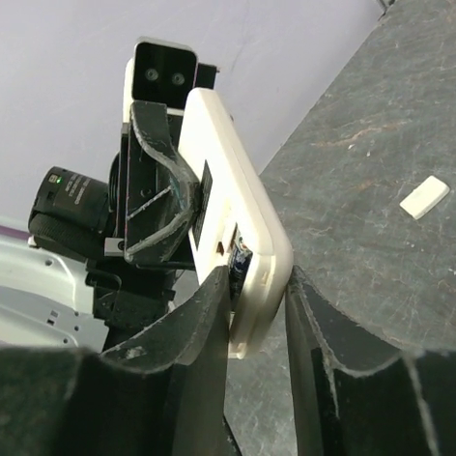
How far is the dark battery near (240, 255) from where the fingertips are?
About 1.8 centimeters.
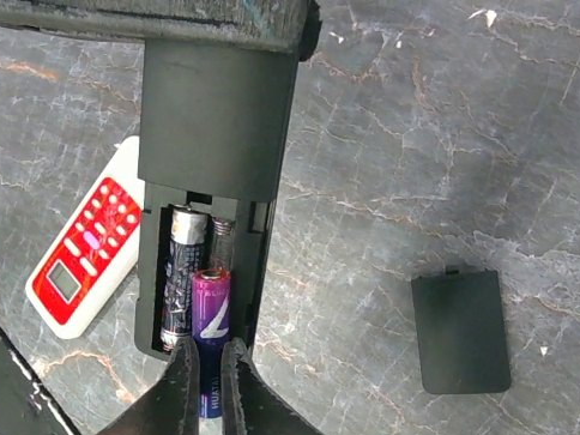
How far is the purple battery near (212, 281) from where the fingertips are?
About 2.4 centimeters.
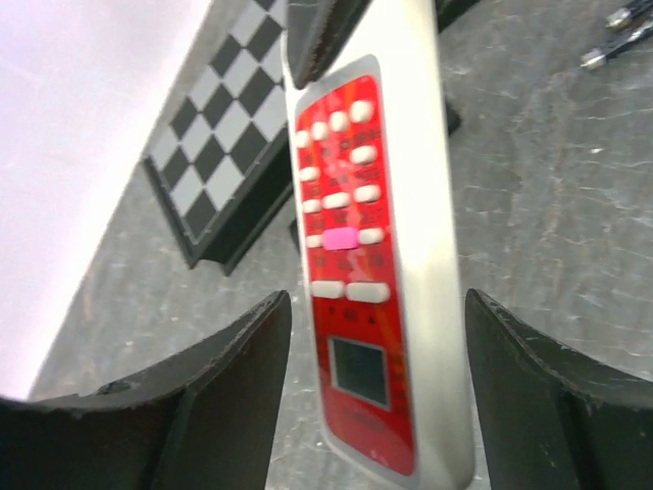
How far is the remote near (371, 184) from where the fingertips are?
About 5.8 centimeters.
